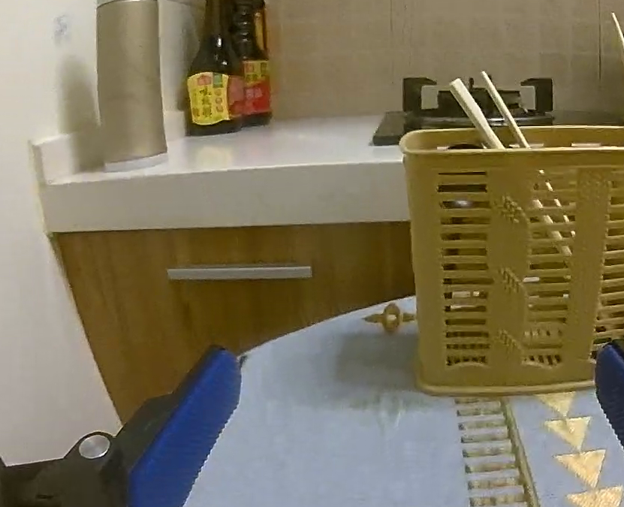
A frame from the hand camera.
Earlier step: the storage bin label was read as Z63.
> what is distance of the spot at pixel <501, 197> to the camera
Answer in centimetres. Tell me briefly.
Estimated at 20.4 cm.
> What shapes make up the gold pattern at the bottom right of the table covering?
A column of triangles
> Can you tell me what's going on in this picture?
A gripper with blue fingers reaches over a light blue covered table holding a tan slatted basket with chopsticks, with a white kitchen counter, bottles and a stove behind.
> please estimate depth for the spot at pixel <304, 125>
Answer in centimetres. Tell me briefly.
Somewhere near 75.3 cm.
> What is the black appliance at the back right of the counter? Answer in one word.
Stove
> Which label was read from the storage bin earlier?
Z63
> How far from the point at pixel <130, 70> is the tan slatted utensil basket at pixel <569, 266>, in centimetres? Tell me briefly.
approx 42.3 cm
